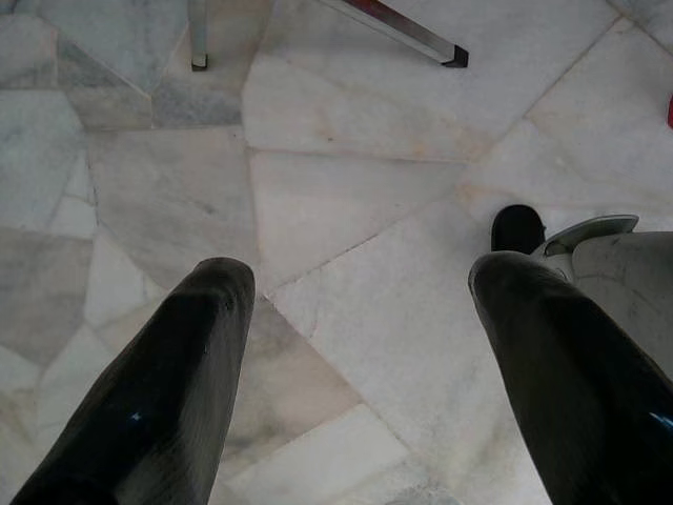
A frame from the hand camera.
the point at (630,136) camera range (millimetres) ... 571
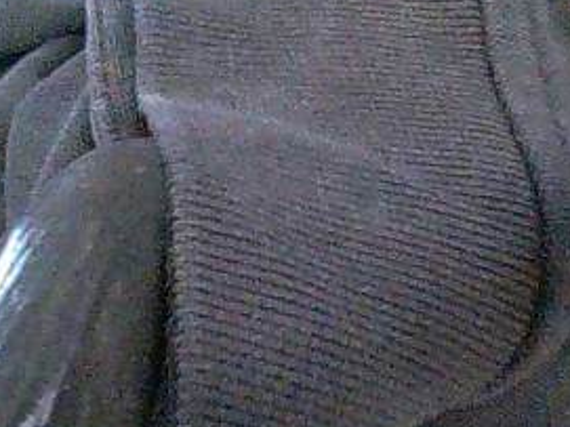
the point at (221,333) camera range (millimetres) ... 84
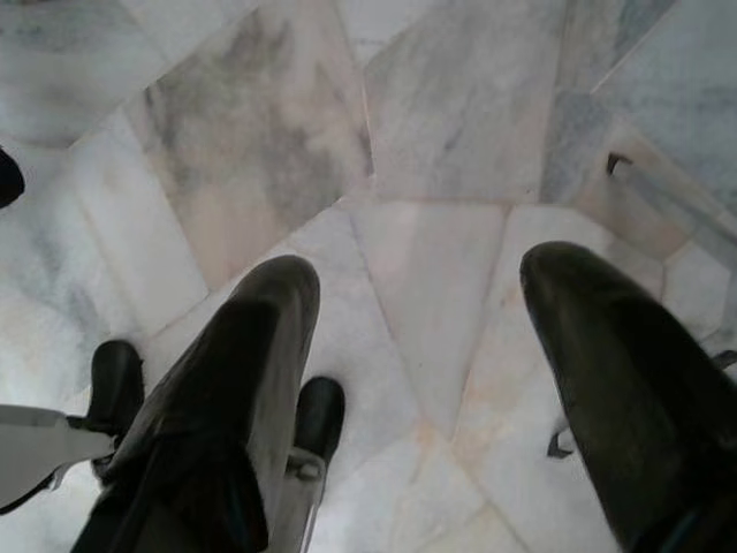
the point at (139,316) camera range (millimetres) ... 665
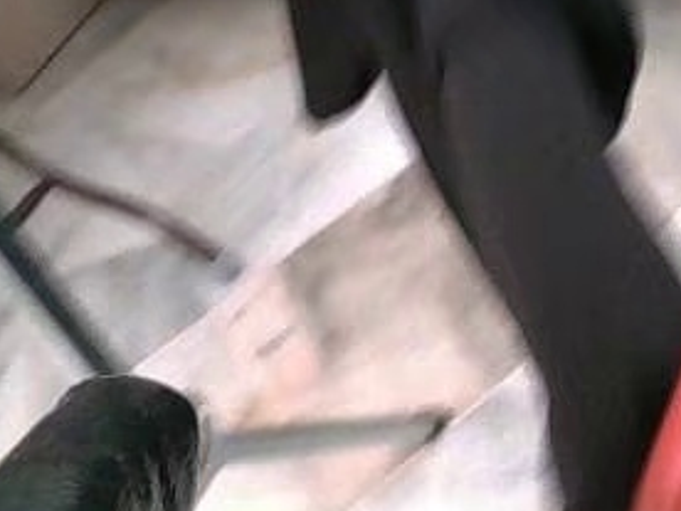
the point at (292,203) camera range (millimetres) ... 1187
